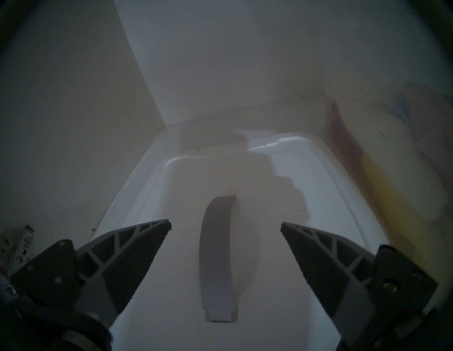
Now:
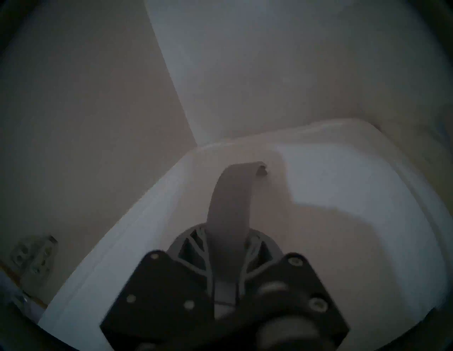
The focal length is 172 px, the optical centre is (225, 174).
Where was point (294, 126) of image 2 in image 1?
[262, 99]
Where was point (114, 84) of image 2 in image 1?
[76, 56]
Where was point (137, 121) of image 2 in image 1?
[100, 92]
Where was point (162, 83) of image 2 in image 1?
[126, 52]
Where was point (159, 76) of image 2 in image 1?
[123, 44]
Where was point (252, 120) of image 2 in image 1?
[221, 92]
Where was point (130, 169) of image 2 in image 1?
[94, 143]
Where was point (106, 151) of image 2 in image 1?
[68, 125]
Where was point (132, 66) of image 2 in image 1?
[95, 35]
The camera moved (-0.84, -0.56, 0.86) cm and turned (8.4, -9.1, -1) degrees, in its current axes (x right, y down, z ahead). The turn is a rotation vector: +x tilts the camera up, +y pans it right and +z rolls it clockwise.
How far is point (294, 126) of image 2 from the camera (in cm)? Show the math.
In image 1: (262, 99)
Lens distortion: small
Corrected for the turn = (262, 99) rotated by (-8.4, 9.1, 1) degrees = (290, 126)
Disparity in x = 290 − 294 = -4 px, too small to triangulate
Depth ≈ 46.5 cm
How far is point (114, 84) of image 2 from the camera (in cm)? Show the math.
In image 1: (76, 56)
Lens distortion: too large to triangulate
Depth ≈ 28.4 cm
